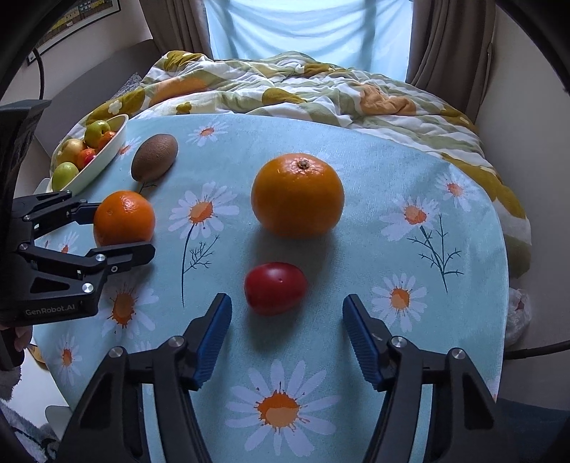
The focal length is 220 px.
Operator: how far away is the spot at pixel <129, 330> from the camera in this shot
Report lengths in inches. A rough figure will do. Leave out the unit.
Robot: 5
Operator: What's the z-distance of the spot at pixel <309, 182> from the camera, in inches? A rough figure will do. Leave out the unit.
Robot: 5
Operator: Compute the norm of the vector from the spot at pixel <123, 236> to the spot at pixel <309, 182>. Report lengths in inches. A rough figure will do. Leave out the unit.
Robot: 5
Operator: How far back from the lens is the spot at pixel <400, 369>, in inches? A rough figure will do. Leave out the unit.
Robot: 2
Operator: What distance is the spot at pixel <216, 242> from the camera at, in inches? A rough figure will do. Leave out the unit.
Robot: 6
